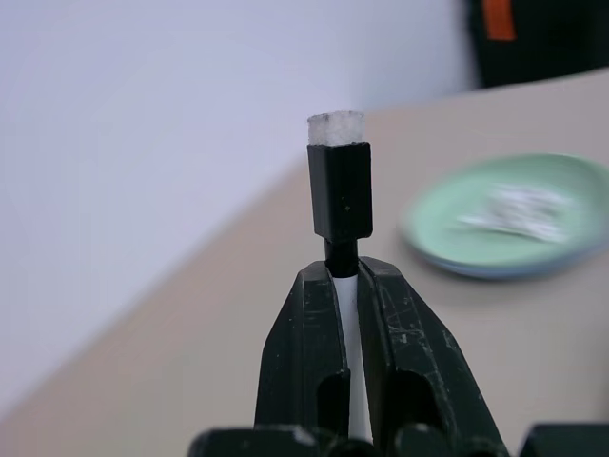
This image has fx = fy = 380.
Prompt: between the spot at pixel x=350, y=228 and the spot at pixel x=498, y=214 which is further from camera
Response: the spot at pixel x=498, y=214

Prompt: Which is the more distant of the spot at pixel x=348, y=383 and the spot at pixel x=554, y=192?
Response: the spot at pixel x=554, y=192

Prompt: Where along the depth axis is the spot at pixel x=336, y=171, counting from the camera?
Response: about 8.2 centimetres

